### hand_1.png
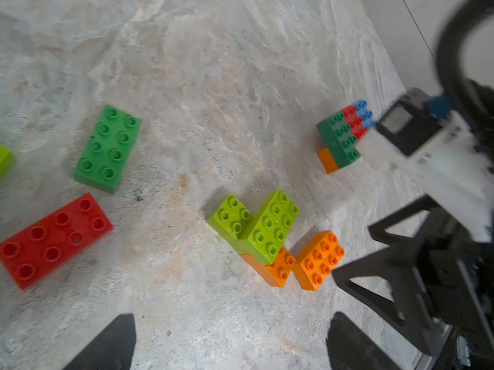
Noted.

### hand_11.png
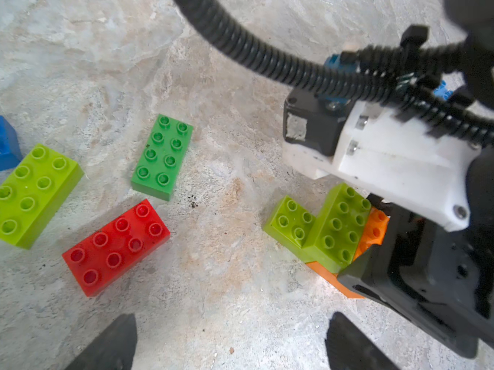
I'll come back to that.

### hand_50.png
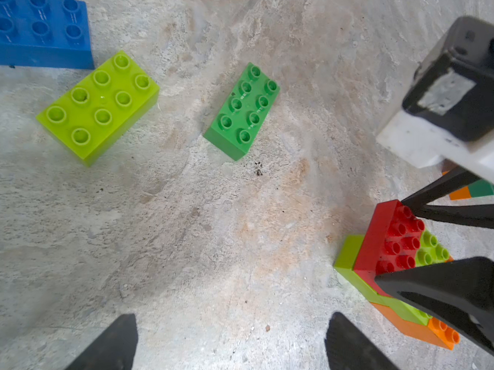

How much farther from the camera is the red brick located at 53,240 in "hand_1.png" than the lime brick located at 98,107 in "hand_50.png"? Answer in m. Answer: 0.026 metres.
